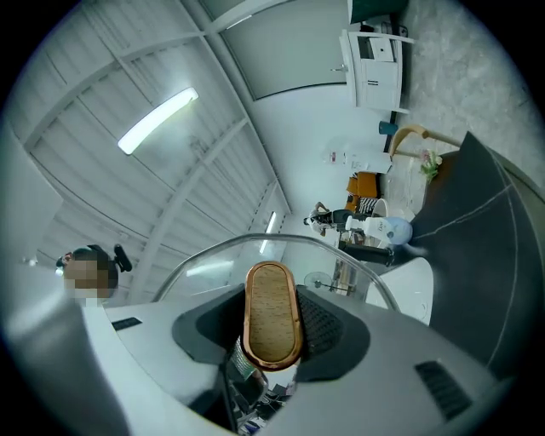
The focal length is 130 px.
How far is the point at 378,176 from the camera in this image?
7.619ft

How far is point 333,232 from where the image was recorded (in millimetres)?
4229

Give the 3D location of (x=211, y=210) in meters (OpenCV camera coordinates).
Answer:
(-1.088, -0.213, 2.127)

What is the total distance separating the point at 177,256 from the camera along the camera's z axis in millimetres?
1642

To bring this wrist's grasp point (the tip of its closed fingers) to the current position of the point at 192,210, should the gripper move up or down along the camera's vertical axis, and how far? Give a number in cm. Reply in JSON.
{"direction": "up", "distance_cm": 24.2}

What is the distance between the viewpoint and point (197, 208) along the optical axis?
188.0cm

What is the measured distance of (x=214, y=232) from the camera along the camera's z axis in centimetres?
224.5

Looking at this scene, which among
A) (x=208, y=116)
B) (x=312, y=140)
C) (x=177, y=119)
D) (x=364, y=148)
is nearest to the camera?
(x=177, y=119)

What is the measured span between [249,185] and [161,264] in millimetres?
2364

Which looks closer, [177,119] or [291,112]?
[177,119]

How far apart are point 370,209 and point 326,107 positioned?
7.358 ft

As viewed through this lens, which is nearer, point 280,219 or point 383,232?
point 383,232

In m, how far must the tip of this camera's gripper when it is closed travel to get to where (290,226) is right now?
4.860

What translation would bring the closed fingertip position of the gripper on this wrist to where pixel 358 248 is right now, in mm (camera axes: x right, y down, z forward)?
(285, 29, 261)

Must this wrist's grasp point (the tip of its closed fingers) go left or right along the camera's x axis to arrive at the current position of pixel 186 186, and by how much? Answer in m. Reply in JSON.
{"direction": "left", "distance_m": 1.150}

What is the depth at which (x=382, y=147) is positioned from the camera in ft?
5.821

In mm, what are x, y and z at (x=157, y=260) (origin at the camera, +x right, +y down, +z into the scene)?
(-1594, 512, 1363)

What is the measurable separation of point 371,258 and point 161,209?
6.852 ft

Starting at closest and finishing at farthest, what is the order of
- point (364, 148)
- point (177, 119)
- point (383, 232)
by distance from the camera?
point (383, 232)
point (177, 119)
point (364, 148)

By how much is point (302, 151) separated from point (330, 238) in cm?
296.2

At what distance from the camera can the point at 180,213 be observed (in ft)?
5.329

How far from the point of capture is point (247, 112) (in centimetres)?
224.4

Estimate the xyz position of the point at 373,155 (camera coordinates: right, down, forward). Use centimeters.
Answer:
(181.6, -122.5, 181.4)

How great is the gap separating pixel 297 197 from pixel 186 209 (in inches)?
133.53

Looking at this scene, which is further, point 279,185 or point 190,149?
point 279,185

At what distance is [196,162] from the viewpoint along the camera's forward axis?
170.2cm

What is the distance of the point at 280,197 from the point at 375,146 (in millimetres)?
3072
